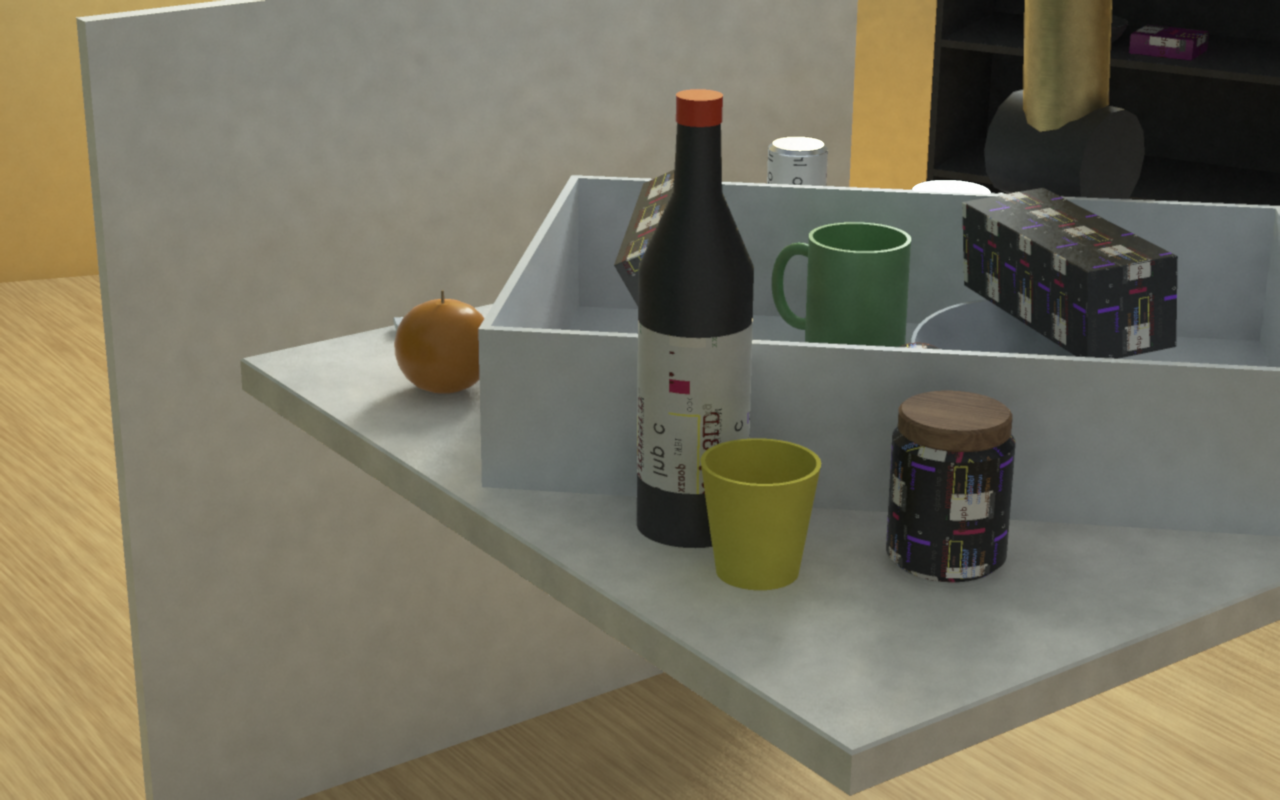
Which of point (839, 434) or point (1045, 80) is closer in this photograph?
point (839, 434)

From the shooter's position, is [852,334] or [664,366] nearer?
[664,366]

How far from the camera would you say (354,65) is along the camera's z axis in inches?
80.31

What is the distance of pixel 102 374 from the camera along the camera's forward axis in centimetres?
342.7

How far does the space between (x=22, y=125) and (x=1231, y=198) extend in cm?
206.5

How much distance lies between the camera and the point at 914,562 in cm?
139.5

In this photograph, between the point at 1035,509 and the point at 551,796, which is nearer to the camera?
the point at 1035,509

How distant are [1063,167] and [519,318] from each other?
1.740 ft

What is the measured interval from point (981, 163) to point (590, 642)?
43.63 inches

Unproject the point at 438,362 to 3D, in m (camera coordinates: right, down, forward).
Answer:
(-0.156, -0.029, 1.663)

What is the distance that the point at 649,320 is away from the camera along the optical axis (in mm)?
1399

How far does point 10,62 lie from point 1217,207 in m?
2.527

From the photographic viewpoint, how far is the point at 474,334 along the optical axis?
1672 millimetres

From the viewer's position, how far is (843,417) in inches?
58.17

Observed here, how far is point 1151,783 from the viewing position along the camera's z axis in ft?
7.576

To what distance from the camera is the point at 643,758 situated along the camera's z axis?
2.349 metres

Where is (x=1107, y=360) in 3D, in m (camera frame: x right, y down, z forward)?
(0.314, -0.027, 1.441)
